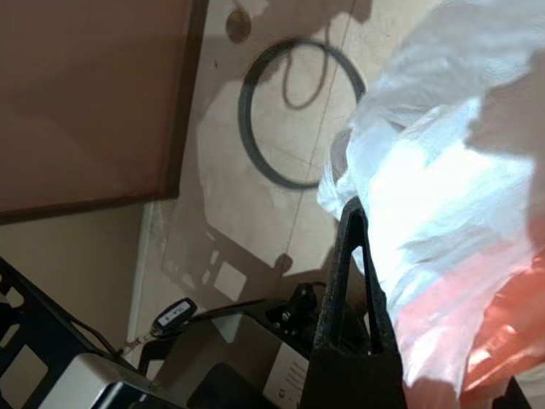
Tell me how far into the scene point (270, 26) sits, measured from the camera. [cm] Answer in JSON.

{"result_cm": 83.6}

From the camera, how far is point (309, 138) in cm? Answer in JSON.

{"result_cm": 81.6}

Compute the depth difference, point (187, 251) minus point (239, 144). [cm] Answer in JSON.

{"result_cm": 13.9}

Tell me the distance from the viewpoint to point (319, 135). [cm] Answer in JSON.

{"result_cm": 80.1}

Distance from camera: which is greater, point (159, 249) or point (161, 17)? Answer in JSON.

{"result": "point (159, 249)"}

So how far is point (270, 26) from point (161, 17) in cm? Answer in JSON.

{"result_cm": 19.0}

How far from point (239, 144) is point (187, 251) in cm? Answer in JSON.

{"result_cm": 28.5}

